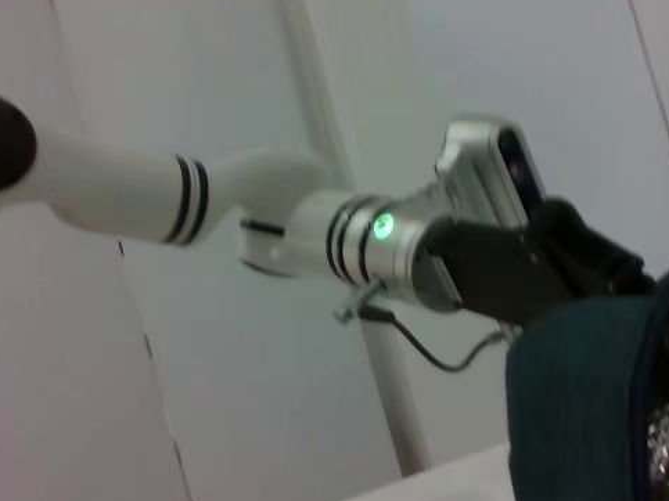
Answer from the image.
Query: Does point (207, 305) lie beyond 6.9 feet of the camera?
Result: no
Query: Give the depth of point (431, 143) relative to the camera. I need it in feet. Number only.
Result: 3.6
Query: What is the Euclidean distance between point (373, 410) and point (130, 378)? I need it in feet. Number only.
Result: 1.4
